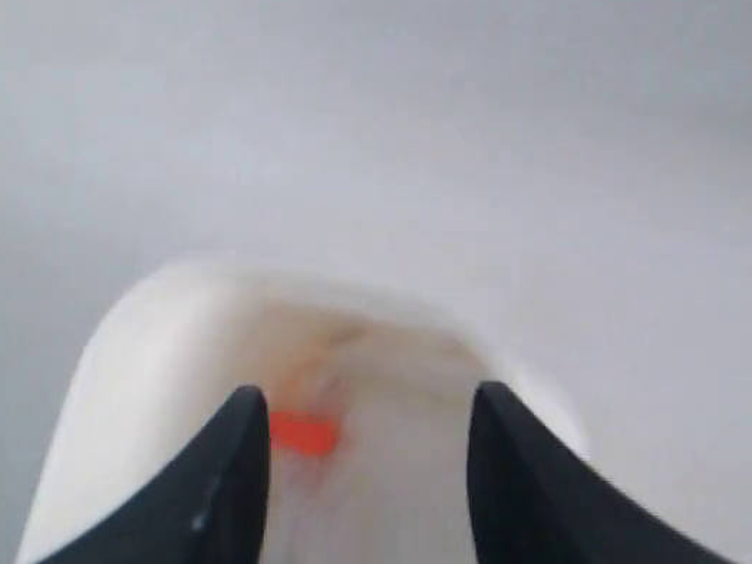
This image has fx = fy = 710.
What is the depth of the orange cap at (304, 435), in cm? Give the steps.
Real size ~ 2.1 cm
Endpoints: (304, 412), (304, 455)
Size in the image = 455 - 412 = 43 px
Distance = focal length * real size / size in the image = 710 * 2.1 / 43 = 34.7 cm
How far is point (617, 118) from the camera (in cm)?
33.8
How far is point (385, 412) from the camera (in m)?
0.35
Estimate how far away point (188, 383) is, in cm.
29.5
